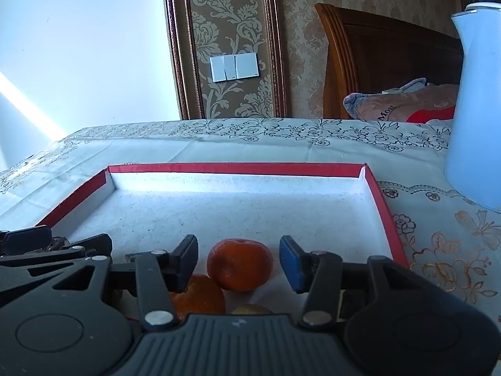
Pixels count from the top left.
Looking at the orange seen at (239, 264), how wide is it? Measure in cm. 4.2 cm
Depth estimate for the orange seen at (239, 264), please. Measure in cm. 16.1 cm
